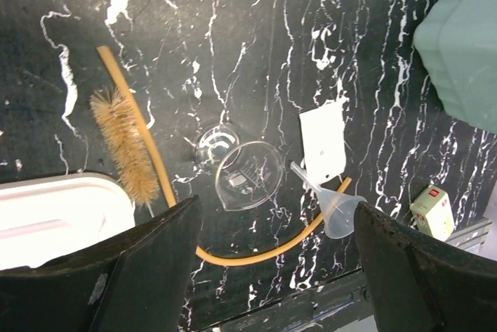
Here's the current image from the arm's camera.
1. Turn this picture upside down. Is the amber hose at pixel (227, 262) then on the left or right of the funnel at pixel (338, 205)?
Right.
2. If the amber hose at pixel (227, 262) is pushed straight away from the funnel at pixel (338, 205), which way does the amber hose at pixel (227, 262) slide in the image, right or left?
Left.
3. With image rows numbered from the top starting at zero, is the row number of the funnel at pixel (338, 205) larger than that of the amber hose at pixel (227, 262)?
No.
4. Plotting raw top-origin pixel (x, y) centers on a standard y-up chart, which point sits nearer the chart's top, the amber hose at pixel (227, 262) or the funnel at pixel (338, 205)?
The amber hose.
